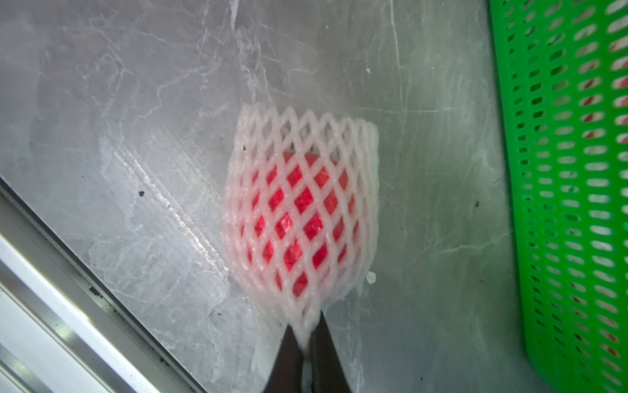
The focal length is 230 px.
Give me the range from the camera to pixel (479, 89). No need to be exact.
Its depth is about 16 cm.

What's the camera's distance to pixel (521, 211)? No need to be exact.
16 cm, roughly.

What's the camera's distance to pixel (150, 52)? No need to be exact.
Maybe 12 cm.

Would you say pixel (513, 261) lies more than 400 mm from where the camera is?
no

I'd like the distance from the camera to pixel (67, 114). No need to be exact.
Maybe 12 cm.

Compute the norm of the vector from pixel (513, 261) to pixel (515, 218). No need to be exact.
I'd say 3 cm.

